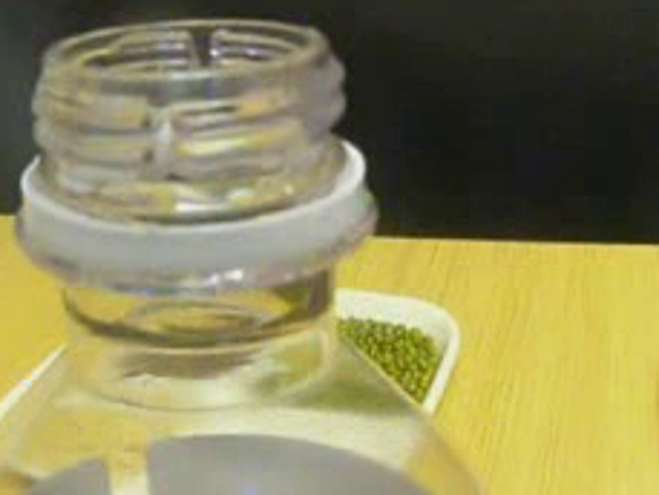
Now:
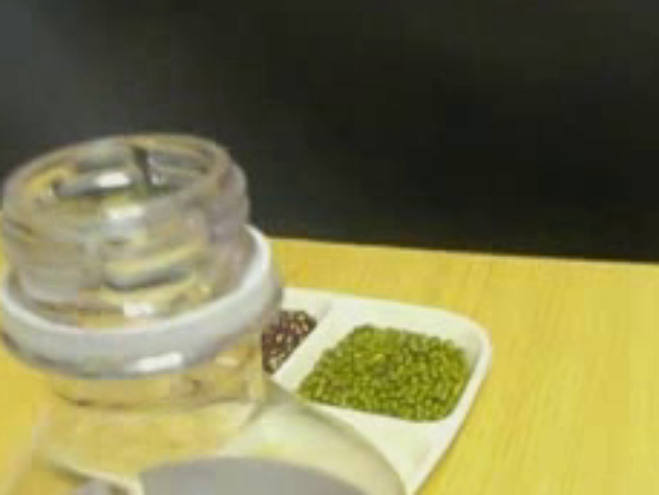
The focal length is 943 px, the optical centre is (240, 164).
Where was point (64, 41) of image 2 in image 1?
[10, 35]
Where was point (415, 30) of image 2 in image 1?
[368, 12]
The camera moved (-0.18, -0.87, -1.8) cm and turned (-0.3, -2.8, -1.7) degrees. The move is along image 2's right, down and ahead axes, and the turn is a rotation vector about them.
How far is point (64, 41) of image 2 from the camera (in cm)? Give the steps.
In image 1: (10, 35)
Lens distortion: too large to triangulate
Estimated depth ≈ 62.2 cm
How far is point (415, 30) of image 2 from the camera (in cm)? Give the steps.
In image 1: (368, 12)
Lens distortion: too large to triangulate
Estimated depth ≈ 53.7 cm
